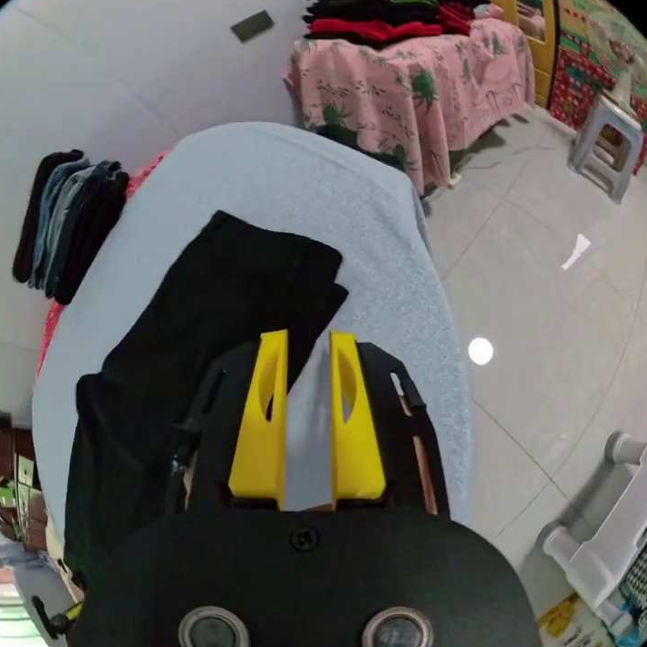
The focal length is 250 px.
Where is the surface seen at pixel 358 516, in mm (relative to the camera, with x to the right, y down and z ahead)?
(8, 42, 45)

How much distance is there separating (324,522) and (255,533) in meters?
0.016

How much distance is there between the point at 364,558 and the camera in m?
0.037

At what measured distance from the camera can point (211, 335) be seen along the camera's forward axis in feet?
0.957

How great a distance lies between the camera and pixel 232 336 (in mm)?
280

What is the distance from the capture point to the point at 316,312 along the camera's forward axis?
0.854 feet

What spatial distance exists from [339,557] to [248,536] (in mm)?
20

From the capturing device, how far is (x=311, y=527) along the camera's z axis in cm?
4.3

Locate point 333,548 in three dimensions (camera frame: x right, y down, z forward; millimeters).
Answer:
(3, 46, 39)

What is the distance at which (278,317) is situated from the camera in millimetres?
268

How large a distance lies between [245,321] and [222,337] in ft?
0.121

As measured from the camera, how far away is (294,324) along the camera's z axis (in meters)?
0.261

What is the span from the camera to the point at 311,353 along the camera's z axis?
0.247m

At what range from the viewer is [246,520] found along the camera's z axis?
4.3 cm

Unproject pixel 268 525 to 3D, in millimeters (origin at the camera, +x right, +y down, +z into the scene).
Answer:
(-11, 43, 43)
